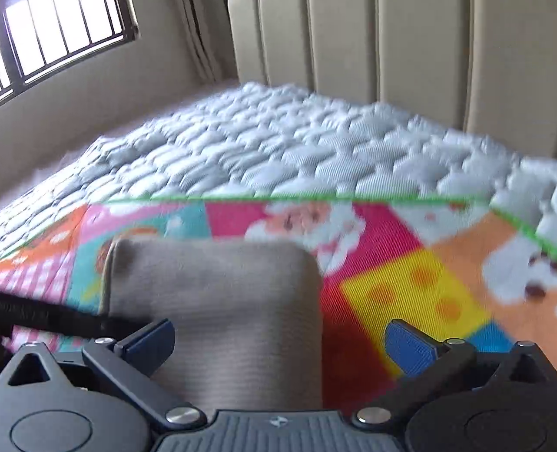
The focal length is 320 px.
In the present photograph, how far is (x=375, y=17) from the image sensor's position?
50.8 centimetres

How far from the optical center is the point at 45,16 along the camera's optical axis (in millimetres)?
1044

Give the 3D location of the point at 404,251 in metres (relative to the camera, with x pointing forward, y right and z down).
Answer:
(0.294, 0.121, 0.024)

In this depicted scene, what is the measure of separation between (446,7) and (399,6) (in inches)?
3.71

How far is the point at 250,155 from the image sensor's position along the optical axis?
1.682 ft

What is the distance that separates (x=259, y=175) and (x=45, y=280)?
337 millimetres

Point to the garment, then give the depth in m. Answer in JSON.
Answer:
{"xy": [223, 297], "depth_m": 0.197}

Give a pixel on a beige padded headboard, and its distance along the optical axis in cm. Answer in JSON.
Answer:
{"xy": [426, 59], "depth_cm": 47.4}

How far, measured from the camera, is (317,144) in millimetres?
512

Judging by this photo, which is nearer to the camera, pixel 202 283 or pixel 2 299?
pixel 2 299

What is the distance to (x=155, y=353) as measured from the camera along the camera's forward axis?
0.108 meters

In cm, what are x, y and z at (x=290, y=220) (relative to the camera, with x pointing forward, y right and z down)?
(35.9, 1.3, -0.6)

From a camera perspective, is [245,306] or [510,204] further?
[510,204]

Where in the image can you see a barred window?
(14, 37)

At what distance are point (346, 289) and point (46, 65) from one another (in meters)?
1.769

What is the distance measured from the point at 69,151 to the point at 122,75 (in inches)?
19.24

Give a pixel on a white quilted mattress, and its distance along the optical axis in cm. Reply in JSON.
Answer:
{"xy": [297, 145], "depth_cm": 51.5}

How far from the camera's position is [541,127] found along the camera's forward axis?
0.360 meters

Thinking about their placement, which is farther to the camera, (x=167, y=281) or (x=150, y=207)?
(x=150, y=207)

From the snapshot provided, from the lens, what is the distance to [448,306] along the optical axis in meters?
0.237

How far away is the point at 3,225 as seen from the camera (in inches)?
21.30
